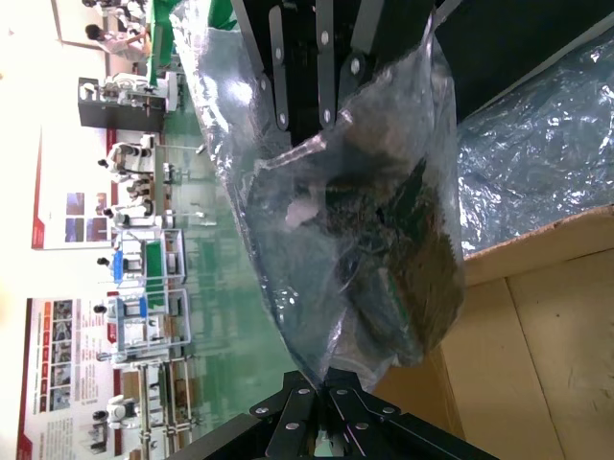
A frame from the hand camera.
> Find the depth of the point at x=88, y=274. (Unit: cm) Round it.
646 centimetres.
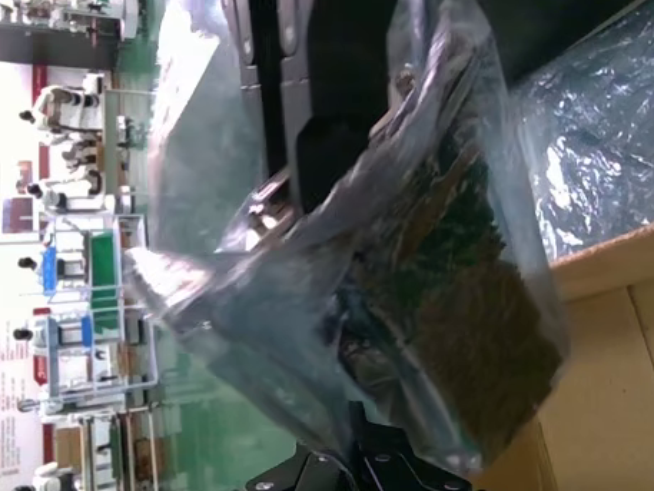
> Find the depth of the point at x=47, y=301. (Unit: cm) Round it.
636 centimetres.
